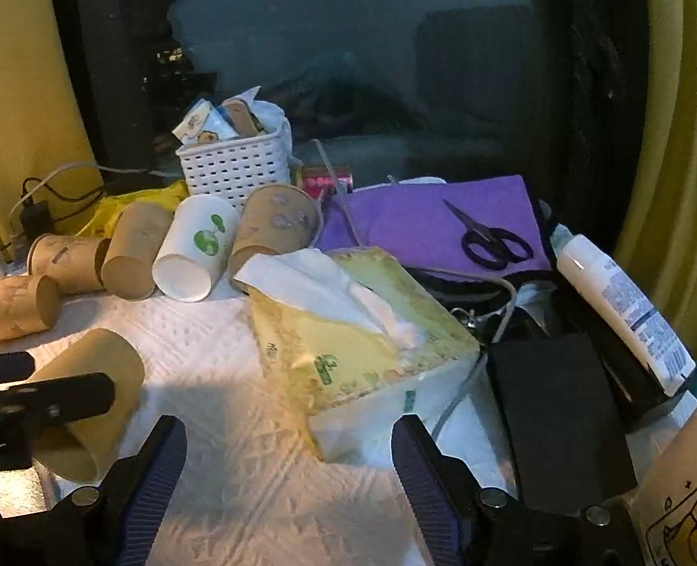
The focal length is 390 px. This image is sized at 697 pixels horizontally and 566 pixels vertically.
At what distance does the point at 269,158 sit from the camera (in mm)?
337

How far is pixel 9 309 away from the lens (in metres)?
0.244

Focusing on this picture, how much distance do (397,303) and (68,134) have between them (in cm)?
41.2

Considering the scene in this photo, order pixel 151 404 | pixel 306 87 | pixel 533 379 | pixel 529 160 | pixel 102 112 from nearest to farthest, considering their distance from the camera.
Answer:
1. pixel 533 379
2. pixel 151 404
3. pixel 102 112
4. pixel 306 87
5. pixel 529 160

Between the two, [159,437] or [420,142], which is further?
[420,142]

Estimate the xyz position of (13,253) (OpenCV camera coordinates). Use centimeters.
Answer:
(-41.2, -5.0, 34.5)

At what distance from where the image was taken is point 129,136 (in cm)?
40.4

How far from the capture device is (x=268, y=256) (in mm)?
205

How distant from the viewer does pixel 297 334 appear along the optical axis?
18.5 cm

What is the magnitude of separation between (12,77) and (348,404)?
18.76 inches

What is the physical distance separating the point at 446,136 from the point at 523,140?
0.233 metres

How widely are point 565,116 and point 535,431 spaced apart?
0.766 m

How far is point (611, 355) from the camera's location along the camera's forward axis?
192mm

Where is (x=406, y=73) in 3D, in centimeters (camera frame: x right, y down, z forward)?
(10.6, -34.3, 56.2)

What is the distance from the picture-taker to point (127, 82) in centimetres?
37.3

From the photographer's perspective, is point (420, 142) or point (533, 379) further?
point (420, 142)

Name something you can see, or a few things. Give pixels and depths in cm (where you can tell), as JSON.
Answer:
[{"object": "white bottle", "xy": [624, 311]}, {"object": "white paper towel", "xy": [269, 535], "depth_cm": 14.7}]

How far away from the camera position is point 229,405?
215mm
